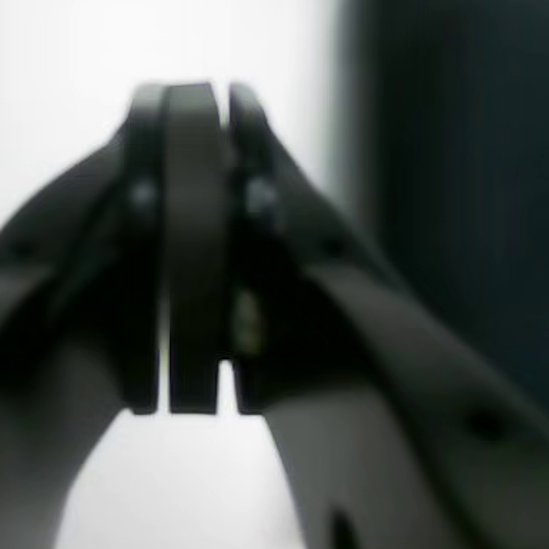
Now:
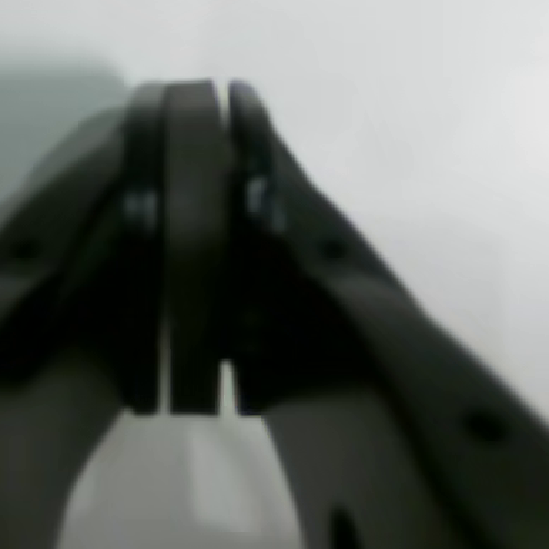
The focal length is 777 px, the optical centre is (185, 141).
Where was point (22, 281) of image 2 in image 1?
on the gripper
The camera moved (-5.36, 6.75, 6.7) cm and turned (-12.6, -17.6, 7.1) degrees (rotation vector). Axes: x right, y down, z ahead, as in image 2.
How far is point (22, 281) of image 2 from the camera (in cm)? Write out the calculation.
Match in image 1: it moves with the camera, so can't triangulate
Depth by eye: about 7.9 cm
